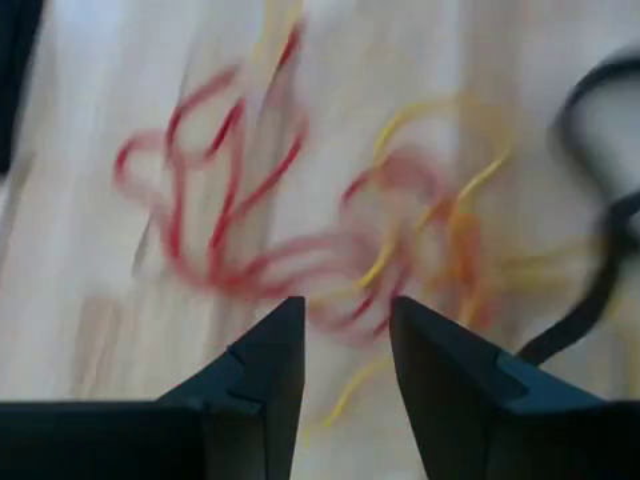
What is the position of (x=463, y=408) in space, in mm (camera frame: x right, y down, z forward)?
(22, 27, 68)

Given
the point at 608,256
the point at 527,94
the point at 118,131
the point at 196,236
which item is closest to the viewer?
the point at 608,256

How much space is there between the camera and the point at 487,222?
0.156 m

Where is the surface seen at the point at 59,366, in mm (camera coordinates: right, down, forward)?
(-117, 57, 190)

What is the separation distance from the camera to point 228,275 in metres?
0.178

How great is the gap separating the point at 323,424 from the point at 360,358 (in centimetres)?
2.7

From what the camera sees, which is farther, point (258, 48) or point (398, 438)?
point (258, 48)

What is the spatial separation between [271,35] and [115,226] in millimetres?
114

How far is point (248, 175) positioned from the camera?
18.6 centimetres

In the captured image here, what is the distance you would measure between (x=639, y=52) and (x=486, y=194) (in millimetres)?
73

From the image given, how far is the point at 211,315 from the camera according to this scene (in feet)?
0.578

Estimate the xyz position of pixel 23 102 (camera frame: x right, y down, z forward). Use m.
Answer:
(-0.163, -0.076, 0.232)

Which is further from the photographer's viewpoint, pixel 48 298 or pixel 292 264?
pixel 48 298

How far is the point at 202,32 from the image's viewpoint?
21.0 centimetres

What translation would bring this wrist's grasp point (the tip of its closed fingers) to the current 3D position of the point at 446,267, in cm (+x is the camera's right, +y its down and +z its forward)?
(3.7, -1.0, 4.6)

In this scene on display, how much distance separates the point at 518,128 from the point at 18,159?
24.1 centimetres

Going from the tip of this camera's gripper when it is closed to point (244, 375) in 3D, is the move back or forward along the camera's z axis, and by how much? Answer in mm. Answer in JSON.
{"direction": "back", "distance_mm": 45}

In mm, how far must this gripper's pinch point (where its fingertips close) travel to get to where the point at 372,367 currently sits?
54

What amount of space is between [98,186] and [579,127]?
20.6cm

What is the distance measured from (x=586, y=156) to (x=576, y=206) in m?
0.018

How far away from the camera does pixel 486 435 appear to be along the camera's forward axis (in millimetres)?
61

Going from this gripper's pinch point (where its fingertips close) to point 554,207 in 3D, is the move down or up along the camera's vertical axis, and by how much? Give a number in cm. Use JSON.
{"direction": "up", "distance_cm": 3.1}

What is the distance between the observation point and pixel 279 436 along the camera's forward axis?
67 millimetres

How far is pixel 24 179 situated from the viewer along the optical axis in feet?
0.719

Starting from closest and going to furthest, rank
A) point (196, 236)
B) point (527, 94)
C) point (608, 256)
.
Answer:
point (608, 256) < point (527, 94) < point (196, 236)

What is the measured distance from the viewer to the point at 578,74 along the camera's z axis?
0.160 meters

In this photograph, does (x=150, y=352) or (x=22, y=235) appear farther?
(x=22, y=235)
